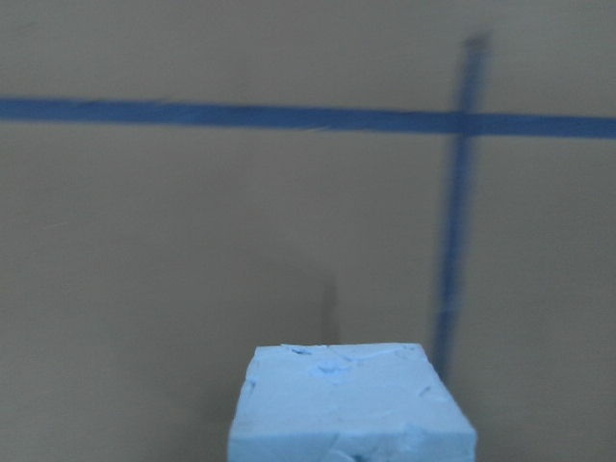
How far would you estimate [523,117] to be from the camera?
208mm

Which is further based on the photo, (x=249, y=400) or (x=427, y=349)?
(x=427, y=349)

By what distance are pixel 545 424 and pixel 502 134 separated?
14.1 cm

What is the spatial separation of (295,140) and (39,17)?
0.12m

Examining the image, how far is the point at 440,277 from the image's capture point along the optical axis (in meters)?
0.21

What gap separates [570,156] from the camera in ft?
0.69

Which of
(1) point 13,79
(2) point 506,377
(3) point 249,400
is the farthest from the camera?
(2) point 506,377

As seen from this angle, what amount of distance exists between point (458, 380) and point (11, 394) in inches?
8.04

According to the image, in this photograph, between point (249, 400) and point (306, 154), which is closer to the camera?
point (249, 400)

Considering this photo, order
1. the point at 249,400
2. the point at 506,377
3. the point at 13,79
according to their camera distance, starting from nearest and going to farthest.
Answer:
the point at 249,400 → the point at 13,79 → the point at 506,377

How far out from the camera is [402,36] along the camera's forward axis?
0.20 meters

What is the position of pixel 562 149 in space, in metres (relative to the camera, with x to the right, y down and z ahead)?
(0.119, -0.040, 0.210)

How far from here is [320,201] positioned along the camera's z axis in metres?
0.20

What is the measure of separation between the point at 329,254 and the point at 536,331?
106mm

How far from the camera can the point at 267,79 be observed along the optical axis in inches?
7.86

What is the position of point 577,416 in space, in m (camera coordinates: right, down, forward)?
(0.131, 0.089, 0.217)

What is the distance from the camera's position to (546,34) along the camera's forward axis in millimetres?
207

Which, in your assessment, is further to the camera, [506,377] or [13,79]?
[506,377]

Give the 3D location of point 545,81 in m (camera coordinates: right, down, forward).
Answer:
(0.110, -0.071, 0.208)

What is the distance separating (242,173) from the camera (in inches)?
7.91

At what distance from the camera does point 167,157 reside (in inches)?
7.81

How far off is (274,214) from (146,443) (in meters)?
0.12

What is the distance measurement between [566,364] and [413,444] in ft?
0.47
